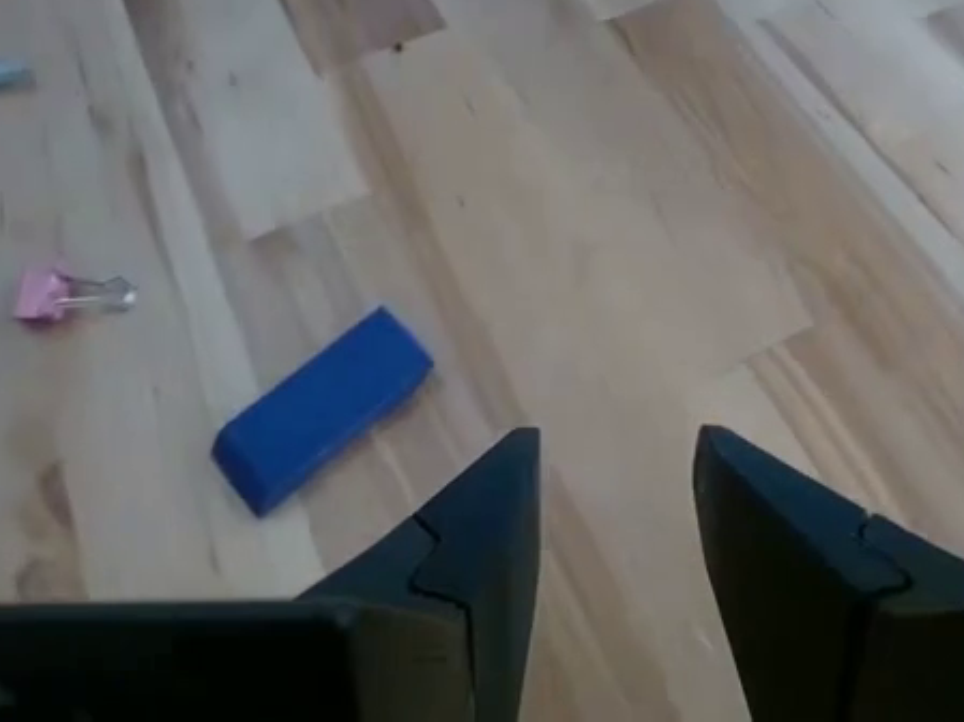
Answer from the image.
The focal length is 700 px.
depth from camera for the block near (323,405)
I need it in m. roughly 0.153 m
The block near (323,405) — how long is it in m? roughly 0.050 m
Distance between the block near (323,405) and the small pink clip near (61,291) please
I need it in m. roughly 0.075 m
